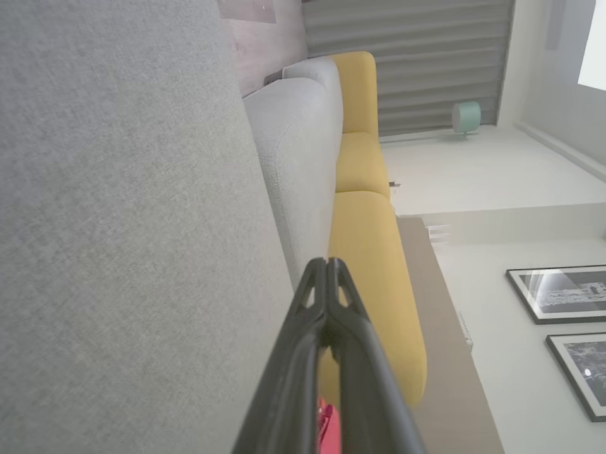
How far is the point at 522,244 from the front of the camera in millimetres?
1994

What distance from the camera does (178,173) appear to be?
0.721ft

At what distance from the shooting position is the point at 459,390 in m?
1.006

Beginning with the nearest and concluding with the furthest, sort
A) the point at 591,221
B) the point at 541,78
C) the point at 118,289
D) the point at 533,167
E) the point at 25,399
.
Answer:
the point at 25,399, the point at 118,289, the point at 591,221, the point at 533,167, the point at 541,78

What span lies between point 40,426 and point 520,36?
4.188 m

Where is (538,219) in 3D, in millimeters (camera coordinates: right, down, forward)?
(1582, -52, 1937)

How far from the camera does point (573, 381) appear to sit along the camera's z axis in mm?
1160

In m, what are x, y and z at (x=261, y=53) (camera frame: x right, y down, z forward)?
(-0.223, -0.946, 1.720)

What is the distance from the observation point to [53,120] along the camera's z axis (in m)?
0.137

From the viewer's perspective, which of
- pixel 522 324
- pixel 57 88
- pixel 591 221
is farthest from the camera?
pixel 591 221

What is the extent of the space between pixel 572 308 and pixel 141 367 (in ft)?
6.622

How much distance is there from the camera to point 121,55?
0.582 ft

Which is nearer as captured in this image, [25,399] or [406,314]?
[25,399]

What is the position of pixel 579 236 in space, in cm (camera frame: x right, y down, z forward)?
(191.0, 6.3, 194.7)

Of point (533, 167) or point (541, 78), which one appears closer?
point (533, 167)

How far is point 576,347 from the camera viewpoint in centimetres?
127.8

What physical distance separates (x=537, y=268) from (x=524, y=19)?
2.689 meters

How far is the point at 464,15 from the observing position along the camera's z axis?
3.036m

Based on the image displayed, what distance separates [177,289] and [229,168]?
5.43 inches

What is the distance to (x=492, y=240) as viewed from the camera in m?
2.056

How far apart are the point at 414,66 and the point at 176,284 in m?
3.848

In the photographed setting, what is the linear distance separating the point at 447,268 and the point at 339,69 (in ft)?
6.208

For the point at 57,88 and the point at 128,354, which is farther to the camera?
the point at 128,354
